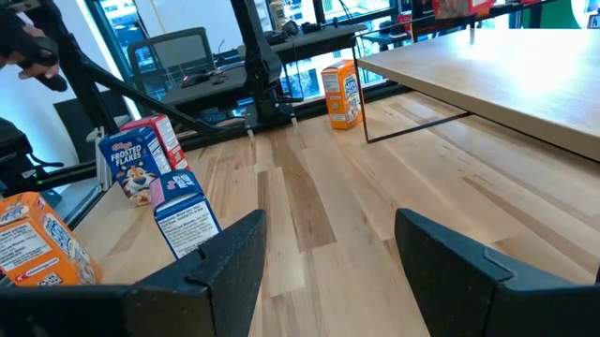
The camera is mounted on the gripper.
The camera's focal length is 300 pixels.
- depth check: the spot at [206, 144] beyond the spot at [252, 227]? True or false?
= true
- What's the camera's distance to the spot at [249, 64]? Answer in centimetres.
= 66.9
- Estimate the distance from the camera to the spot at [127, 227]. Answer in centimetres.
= 47.1
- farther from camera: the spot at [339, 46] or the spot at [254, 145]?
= spot at [339, 46]
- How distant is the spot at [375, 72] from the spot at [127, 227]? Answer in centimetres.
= 43.8
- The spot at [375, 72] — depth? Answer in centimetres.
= 41.0
